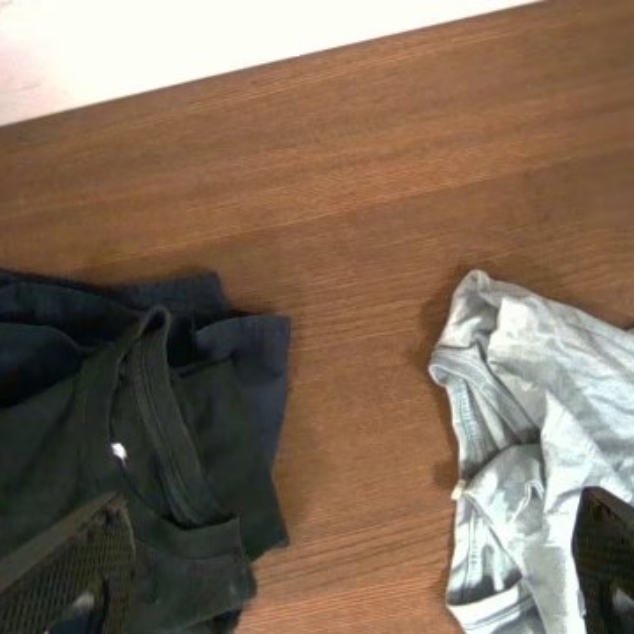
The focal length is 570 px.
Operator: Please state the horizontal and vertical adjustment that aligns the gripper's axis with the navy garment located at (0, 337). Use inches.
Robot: left 9.9 in and down 4.6 in
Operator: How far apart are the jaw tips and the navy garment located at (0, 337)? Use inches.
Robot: about 15.6 in
